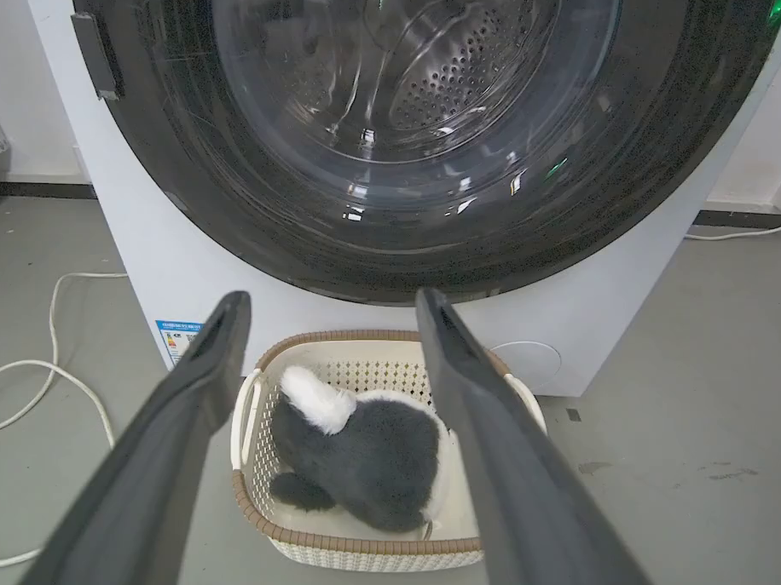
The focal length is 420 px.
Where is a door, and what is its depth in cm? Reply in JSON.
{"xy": [280, 230], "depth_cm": 39.4}
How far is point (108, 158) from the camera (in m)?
0.403
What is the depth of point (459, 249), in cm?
39.5
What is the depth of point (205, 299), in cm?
51.5
